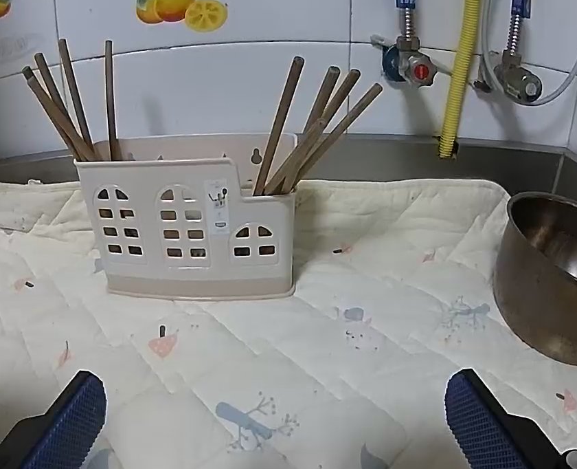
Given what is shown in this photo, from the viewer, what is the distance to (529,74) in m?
0.371

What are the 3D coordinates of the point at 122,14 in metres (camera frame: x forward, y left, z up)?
(0.394, 0.179, 0.245)

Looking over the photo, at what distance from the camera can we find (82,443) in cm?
8.7

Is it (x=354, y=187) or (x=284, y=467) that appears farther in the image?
(x=354, y=187)

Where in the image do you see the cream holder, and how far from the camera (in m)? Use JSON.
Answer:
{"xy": [198, 229], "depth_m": 0.362}

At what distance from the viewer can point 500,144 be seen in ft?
1.573

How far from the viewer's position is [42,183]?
0.449 metres

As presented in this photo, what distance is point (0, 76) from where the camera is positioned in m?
0.407

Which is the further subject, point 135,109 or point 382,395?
point 135,109

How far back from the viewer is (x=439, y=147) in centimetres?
47.3

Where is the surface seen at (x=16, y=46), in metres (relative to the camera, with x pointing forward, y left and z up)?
(0.393, 0.320, 0.230)

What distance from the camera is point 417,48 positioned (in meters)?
0.399

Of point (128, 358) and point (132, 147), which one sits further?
point (132, 147)

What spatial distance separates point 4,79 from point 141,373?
0.396 meters

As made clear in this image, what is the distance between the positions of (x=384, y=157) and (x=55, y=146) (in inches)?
15.75

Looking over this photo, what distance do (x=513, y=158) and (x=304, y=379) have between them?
38.4cm

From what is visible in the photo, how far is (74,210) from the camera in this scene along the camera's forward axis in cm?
45.2

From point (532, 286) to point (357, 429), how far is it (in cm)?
18.8
